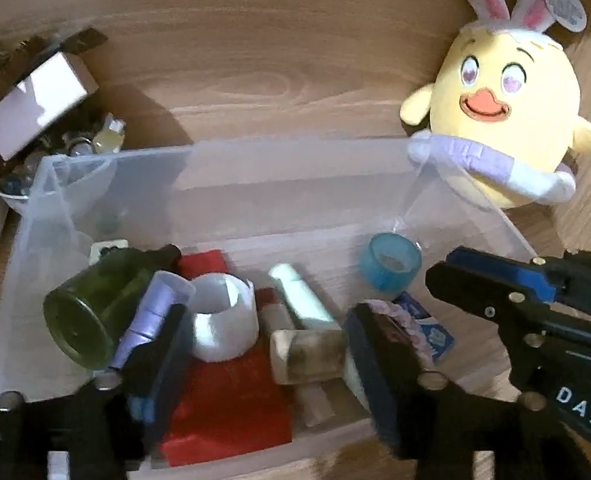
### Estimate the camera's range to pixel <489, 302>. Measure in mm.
roughly 133 mm

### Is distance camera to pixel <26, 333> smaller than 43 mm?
no

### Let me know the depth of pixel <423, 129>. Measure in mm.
roughly 360 mm

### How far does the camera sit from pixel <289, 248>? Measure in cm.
roughly 24.6 cm

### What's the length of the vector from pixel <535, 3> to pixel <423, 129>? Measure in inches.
roughly 7.6 in

